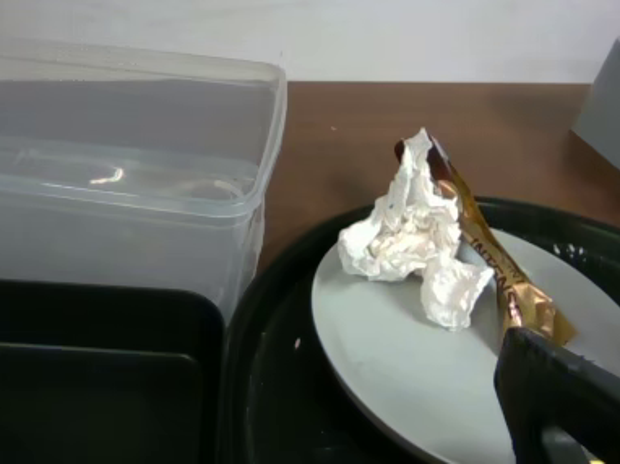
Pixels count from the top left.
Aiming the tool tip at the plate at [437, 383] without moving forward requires 105 millimetres right and 156 millimetres down.
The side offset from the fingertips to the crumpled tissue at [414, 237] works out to 105 millimetres right.
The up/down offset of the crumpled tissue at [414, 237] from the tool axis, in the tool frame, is 106 millimetres down.
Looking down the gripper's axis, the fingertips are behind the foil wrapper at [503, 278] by 179 millimetres.
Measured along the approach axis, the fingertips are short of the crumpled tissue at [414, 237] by 203 millimetres.
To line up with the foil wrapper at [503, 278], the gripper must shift right.
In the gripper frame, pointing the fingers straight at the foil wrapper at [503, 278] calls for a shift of 152 millimetres right and 118 millimetres down.
